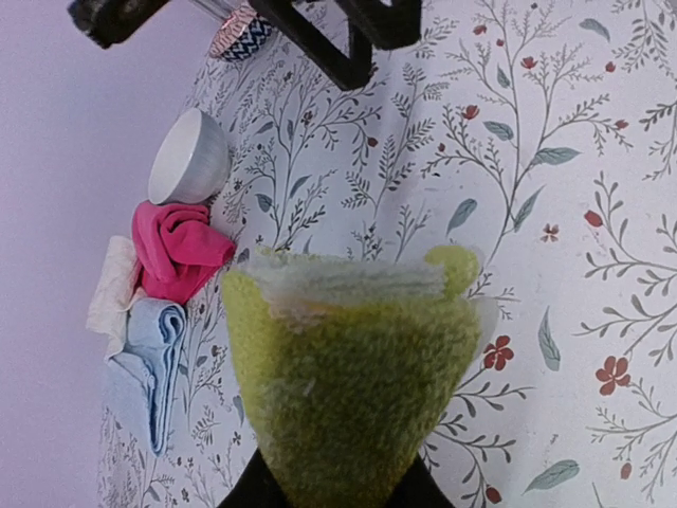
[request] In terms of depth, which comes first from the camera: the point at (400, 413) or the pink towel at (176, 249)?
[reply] The point at (400, 413).
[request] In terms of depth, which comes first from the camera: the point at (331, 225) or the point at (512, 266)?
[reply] The point at (512, 266).
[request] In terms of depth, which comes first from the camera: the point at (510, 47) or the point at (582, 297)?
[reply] The point at (582, 297).
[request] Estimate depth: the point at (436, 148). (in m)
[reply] About 0.229 m.
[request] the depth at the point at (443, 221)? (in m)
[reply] About 0.212 m.
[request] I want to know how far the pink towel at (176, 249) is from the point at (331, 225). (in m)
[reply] About 0.155 m.
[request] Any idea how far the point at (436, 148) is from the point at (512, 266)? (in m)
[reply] About 0.096 m.
